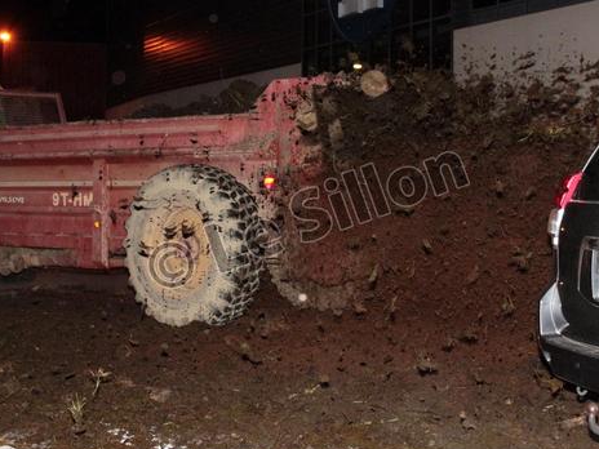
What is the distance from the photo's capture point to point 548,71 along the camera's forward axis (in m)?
16.9

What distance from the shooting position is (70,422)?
504cm

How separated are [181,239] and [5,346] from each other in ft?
5.55

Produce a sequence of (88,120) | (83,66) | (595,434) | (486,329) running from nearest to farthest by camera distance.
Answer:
(595,434) < (486,329) < (88,120) < (83,66)

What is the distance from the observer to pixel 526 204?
20.0 ft

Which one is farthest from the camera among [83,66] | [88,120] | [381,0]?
[83,66]

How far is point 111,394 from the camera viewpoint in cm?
562

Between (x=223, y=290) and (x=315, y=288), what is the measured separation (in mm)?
711

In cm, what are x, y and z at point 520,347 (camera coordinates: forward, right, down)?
(581, 151, 84)

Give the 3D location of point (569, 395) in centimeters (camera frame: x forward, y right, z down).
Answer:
(534, 170, 107)

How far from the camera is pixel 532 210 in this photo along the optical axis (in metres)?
6.06

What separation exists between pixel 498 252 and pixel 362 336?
1.17 m

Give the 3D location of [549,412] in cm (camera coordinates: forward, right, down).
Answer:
(515, 151, 114)

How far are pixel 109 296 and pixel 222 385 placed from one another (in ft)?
13.5

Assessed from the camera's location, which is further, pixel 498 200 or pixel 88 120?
pixel 88 120

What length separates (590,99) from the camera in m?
6.66

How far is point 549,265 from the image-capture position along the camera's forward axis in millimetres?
5930

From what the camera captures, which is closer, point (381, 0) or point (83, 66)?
point (381, 0)

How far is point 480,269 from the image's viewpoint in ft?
20.0

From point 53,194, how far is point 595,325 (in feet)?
18.6

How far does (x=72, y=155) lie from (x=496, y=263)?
13.4 ft

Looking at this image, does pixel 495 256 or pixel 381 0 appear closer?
pixel 495 256

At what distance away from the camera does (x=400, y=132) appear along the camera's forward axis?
21.3ft
